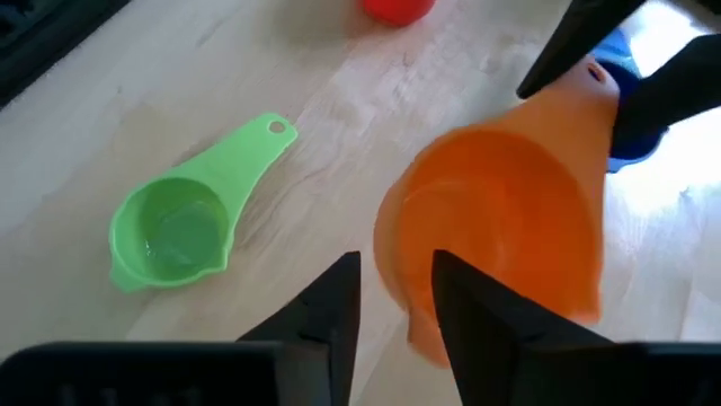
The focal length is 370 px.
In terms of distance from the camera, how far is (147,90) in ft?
0.845

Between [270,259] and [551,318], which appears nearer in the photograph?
[551,318]

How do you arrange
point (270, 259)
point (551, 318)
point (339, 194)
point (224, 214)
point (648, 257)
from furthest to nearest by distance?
point (648, 257) → point (339, 194) → point (270, 259) → point (224, 214) → point (551, 318)

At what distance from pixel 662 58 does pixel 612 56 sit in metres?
0.144

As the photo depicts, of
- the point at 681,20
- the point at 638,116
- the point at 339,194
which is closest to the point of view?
the point at 638,116

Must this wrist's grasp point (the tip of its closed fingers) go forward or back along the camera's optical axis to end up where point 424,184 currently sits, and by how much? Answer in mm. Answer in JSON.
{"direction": "forward", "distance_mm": 32}

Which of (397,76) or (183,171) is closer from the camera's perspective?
(183,171)

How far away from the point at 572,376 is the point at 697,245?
352 mm

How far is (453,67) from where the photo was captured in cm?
30.6

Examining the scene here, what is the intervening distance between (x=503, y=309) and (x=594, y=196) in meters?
0.089

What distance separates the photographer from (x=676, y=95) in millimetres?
133

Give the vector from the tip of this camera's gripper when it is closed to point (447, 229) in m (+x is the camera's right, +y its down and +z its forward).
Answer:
(0.023, -0.010, 0.034)

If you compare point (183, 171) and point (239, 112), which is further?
point (239, 112)

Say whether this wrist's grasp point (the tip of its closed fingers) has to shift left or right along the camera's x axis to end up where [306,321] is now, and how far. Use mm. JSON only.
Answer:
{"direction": "left", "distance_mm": 20}

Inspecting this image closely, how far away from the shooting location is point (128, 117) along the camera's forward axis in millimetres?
250

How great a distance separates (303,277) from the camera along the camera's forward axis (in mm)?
239

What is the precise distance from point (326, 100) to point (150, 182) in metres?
0.134

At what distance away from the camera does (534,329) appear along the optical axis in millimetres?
61

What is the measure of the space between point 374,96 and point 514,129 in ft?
0.558

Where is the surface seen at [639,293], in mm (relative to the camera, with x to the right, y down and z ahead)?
(209, 66, 274)

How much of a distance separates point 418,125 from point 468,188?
0.148 metres

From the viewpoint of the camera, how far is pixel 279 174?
0.256 meters

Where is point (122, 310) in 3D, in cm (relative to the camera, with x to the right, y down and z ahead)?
(-14.4, 6.2, 21.6)

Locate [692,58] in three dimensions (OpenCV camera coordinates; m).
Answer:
(0.121, -0.055, 0.134)

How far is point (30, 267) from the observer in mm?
215

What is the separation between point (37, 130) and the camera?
238mm

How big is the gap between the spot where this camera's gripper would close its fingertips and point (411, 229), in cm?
3.1
